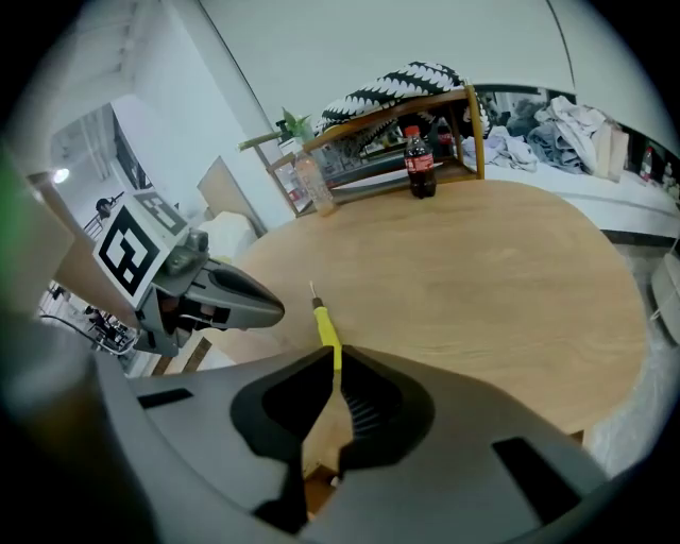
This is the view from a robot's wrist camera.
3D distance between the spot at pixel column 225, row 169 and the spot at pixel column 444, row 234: 139.7 cm
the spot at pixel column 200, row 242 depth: 13.9 cm
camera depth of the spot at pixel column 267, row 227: 126.8 cm
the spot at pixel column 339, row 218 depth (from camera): 44.5 cm
